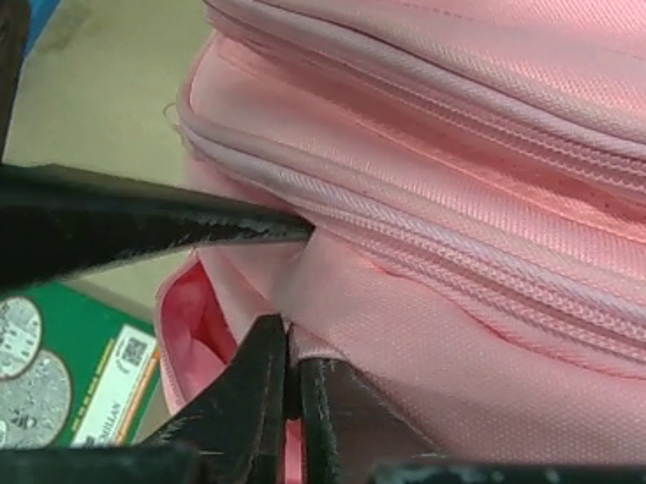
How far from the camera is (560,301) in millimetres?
105

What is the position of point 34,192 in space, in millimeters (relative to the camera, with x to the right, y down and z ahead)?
(-47, -8, 110)

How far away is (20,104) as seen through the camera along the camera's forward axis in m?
0.461

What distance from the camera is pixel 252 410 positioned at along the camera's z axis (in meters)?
0.092

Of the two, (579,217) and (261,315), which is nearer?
(579,217)

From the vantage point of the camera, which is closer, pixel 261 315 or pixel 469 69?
pixel 469 69

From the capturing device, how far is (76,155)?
425 mm

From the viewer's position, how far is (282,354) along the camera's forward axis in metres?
0.119

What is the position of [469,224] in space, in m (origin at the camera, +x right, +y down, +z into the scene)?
(0.023, -0.003, 0.111)

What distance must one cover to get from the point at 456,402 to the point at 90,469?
0.289ft

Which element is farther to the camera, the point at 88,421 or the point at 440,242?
the point at 88,421

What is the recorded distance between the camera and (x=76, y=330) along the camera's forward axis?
356 mm

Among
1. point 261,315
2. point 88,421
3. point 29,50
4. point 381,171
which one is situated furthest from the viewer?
point 29,50

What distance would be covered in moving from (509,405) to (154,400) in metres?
0.247

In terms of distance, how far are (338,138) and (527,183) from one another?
3.5 centimetres

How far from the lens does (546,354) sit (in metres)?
0.111

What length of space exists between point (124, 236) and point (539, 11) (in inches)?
3.20

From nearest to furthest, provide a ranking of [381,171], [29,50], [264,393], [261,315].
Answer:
[264,393], [381,171], [261,315], [29,50]

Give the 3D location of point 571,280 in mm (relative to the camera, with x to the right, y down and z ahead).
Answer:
(37, 6, 104)

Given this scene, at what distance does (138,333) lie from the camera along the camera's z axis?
341 mm

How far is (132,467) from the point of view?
0.033 meters

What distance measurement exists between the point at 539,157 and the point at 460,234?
0.058 feet

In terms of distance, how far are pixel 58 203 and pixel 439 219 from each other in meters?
0.062
